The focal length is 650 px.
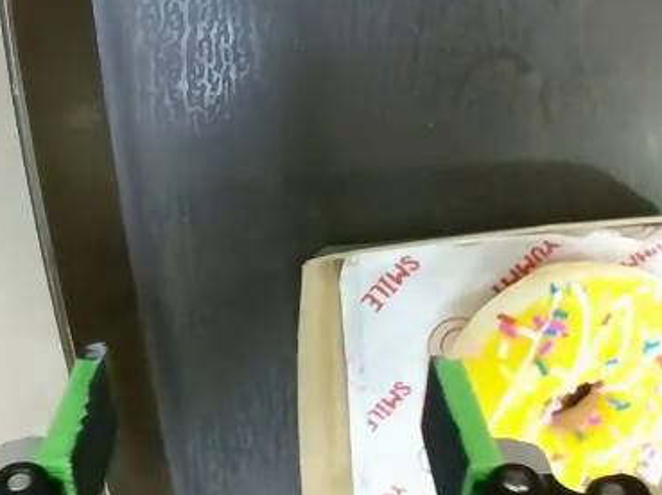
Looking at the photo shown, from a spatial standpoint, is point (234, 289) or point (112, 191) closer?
point (112, 191)

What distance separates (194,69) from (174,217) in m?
0.09

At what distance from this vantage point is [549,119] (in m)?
0.40

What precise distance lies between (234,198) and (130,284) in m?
0.09

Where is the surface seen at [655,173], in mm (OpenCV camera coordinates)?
(233, -49, 424)

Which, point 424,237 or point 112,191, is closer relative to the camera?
point 112,191

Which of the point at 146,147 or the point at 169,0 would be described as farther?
the point at 146,147

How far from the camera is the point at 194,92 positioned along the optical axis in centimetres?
36.9

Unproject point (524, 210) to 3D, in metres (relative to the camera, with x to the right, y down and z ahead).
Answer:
(0.129, -0.023, 0.418)

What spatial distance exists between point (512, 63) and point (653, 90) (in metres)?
0.11

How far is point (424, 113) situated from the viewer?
0.39 meters

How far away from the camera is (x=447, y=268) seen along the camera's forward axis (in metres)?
0.41

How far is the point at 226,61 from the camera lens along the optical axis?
1.197ft

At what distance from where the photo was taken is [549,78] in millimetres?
393

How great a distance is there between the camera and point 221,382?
0.44 metres

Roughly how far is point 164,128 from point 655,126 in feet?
1.09

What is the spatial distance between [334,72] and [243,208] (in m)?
0.10

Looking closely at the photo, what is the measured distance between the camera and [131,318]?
403 millimetres

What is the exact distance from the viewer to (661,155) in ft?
1.38

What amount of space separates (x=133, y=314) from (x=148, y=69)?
15.7 cm

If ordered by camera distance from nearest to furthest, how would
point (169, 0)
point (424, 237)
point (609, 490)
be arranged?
point (609, 490) → point (169, 0) → point (424, 237)

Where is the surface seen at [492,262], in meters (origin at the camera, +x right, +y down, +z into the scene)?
(0.104, 0.010, 0.410)

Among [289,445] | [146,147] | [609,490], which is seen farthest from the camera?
[289,445]
